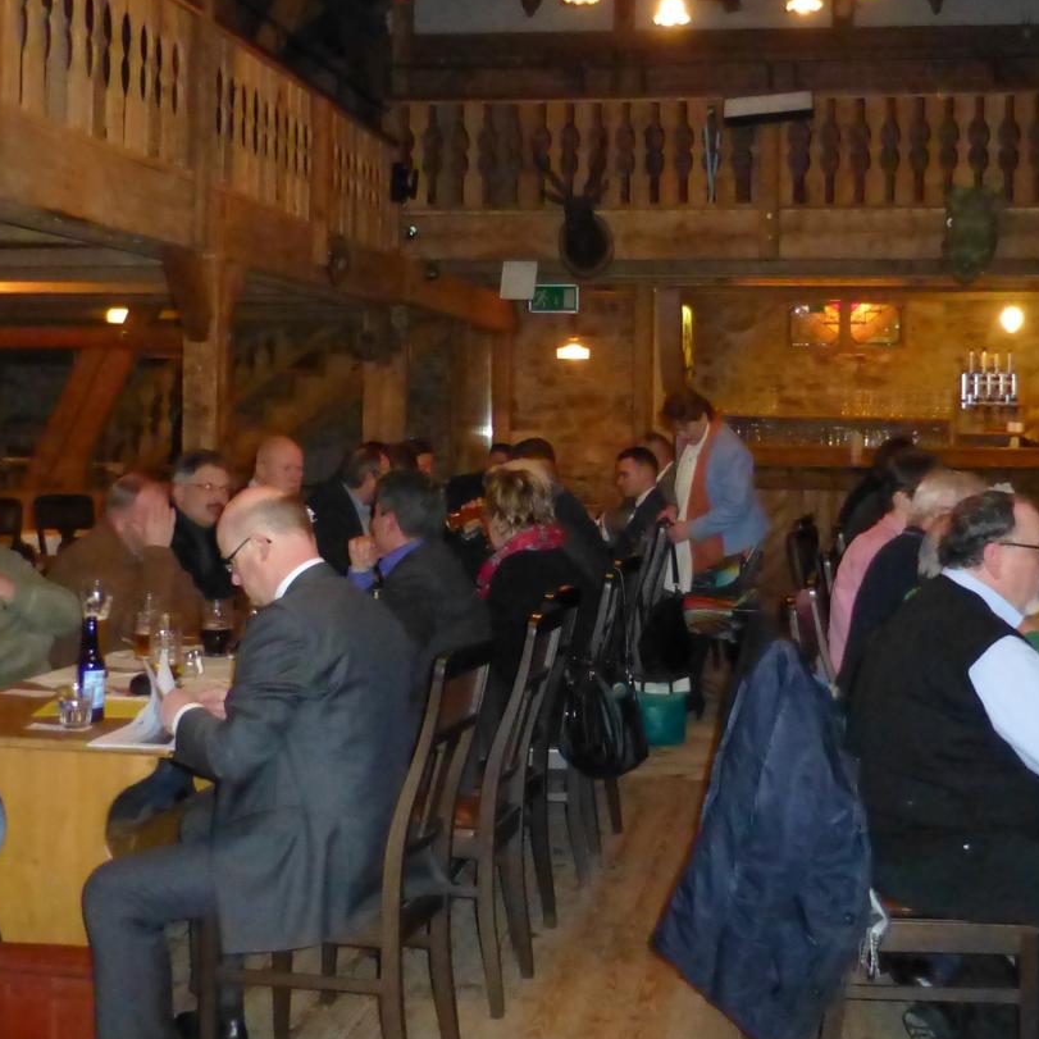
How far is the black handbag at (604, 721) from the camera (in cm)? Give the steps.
Edge pixels: (595, 664), (595, 779)
True size ≈ 37.1 cm
Size in the image = 779 - 664 = 115 px
Focal length ≈ 1620 px
Depth = focal length · true size / size in the image = 1620 · 37.1 / 115 = 522.6 cm
